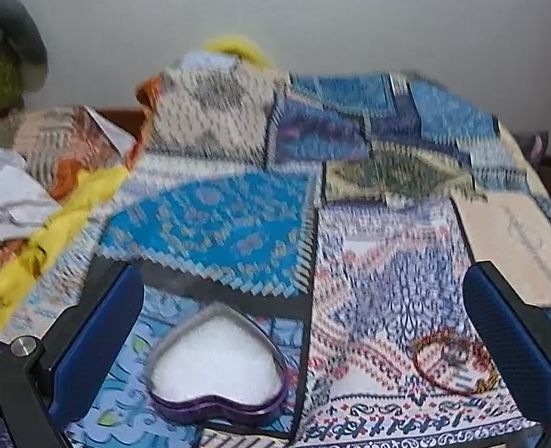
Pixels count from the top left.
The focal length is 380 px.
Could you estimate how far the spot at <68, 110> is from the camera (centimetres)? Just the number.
94.3
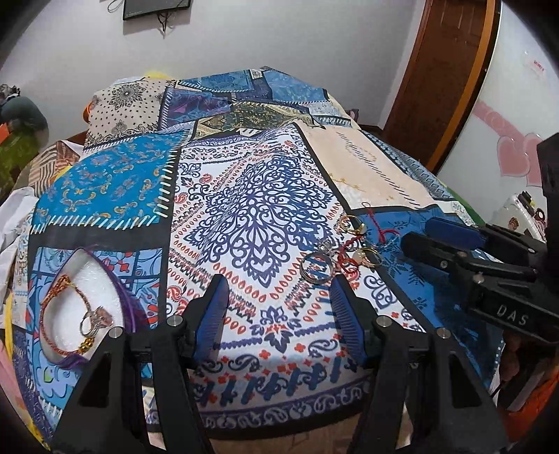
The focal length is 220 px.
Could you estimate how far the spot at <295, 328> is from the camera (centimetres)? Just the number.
10.1
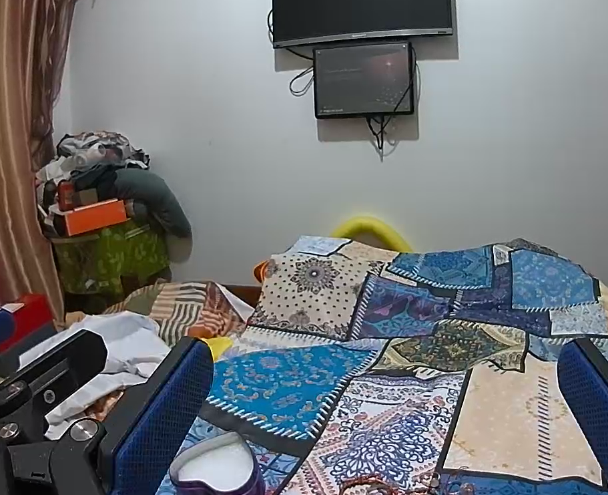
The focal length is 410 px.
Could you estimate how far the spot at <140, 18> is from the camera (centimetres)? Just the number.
175.8
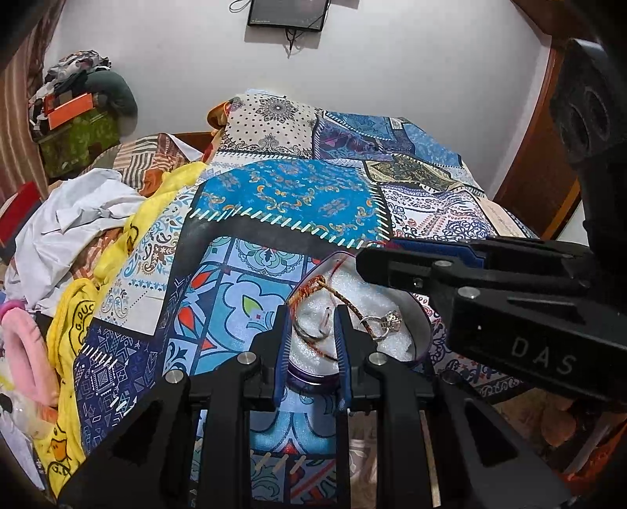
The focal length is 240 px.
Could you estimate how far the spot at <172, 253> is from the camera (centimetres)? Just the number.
20.0
